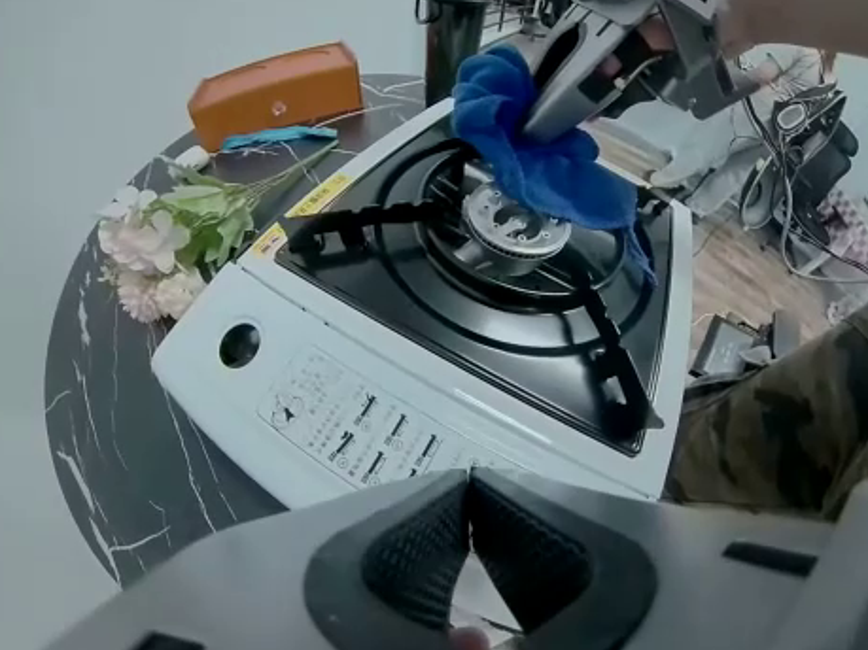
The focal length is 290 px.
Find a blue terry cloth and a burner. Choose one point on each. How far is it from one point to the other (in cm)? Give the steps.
Blue terry cloth: pixel (556, 180), depth ≈ 17.3 cm
Burner: pixel (515, 240), depth ≈ 16.6 cm
Difference in the image plane ≈ 5.5 cm
Depth difference = 17.3 - 16.6 = 0.7 cm
Total distance = √(difference in the image plane² + depth difference²) = √(5.5² + 0.7²) = 5.5 cm
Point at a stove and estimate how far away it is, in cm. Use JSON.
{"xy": [413, 324], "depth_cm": 13.1}
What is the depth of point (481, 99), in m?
0.156
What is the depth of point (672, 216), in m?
0.199
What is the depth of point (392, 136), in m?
0.199
